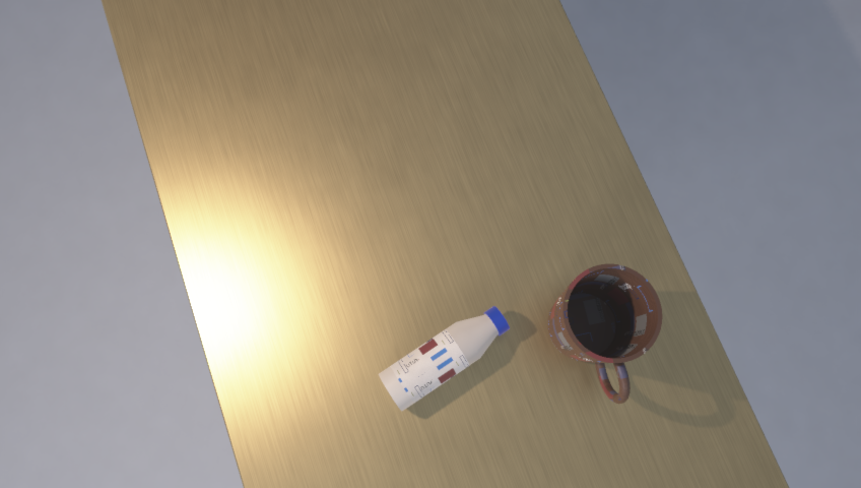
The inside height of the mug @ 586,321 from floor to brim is 11.6 cm.
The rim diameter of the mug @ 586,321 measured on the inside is 8.4 cm.
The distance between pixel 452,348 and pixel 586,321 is 15.9 cm.
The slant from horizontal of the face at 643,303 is 87 deg.
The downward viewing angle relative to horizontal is 77 deg.
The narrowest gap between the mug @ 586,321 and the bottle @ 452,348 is 4.3 cm.
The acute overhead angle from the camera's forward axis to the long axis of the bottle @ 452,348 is 57 deg.
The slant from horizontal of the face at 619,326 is 85 deg.
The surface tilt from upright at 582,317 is 90 deg.
